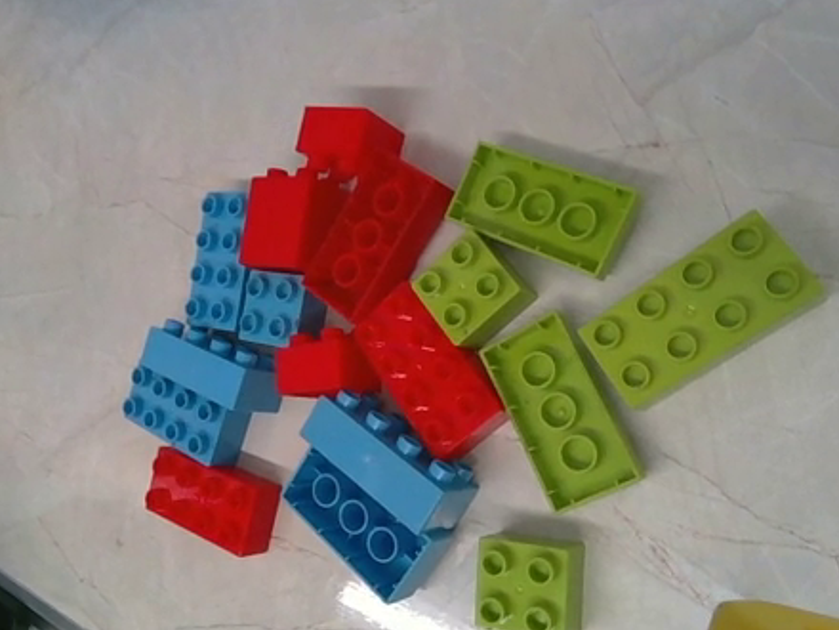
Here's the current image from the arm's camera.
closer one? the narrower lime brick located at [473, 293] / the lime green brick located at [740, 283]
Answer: It looks like the lime green brick is nearer.
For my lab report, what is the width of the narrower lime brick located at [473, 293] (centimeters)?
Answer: Somewhere near 3.2 cm.
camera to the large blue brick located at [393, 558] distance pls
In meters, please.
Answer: The depth is 0.279 m.
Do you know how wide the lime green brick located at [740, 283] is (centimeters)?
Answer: About 3.2 cm across.
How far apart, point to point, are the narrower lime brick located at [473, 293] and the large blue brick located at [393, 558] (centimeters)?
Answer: They're about 10.2 cm apart.
